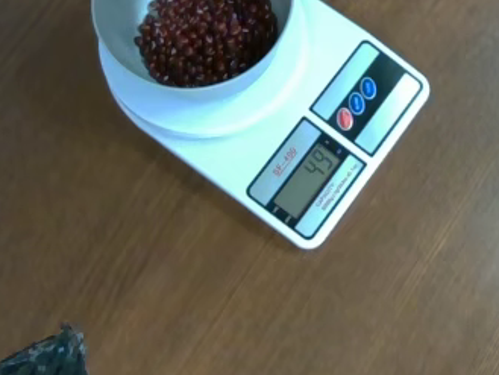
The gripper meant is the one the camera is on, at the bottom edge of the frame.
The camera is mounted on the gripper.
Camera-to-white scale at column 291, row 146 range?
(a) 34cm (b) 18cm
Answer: a
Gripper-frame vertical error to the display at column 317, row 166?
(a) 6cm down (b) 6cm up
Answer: a
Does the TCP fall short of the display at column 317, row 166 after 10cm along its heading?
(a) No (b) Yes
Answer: b
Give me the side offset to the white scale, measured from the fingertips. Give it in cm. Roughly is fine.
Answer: 2cm left
